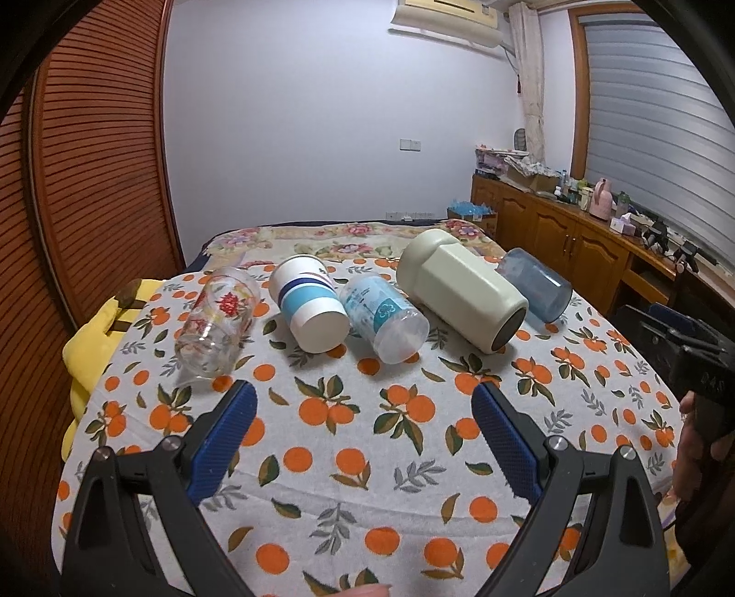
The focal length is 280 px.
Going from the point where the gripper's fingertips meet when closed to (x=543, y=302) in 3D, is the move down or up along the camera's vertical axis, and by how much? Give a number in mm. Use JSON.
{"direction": "up", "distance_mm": 38}

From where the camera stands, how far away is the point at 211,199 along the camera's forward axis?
189.1cm

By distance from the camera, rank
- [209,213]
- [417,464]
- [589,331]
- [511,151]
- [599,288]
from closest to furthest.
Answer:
[417,464] < [589,331] < [599,288] < [511,151] < [209,213]

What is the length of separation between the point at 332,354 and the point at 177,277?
1.039 ft

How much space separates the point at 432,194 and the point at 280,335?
2.26 metres

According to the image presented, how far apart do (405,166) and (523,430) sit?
2.31 meters

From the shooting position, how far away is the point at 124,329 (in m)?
0.41

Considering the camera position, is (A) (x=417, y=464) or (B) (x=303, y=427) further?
(B) (x=303, y=427)

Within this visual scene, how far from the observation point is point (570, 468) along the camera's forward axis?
0.05m

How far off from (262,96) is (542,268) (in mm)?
2146

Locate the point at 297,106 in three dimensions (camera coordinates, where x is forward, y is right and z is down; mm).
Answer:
(1642, -498, -1452)

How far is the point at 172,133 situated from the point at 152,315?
216.9 centimetres

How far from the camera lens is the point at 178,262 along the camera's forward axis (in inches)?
43.21

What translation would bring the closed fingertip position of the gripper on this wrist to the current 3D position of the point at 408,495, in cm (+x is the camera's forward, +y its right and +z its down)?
(2.4, 2.8, 9.2)

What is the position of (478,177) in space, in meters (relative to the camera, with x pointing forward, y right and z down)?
(2.078, 0.957, -1.077)

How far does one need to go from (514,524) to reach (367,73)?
2.37m

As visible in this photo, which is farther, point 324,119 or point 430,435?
point 324,119

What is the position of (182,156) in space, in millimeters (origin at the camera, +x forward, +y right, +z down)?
(1628, -1432, -1162)

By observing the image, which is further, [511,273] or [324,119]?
[324,119]

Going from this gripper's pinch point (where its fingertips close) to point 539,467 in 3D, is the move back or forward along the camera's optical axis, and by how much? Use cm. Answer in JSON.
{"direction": "back", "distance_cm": 7.2}

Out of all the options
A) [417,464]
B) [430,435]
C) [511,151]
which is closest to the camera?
[417,464]

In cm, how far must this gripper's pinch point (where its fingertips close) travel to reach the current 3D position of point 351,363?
13.2

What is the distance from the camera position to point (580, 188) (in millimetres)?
1385

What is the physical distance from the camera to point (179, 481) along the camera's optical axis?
5.0 cm

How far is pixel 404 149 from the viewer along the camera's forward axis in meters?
1.97

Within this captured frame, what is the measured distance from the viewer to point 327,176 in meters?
2.00

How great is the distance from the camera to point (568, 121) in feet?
4.41
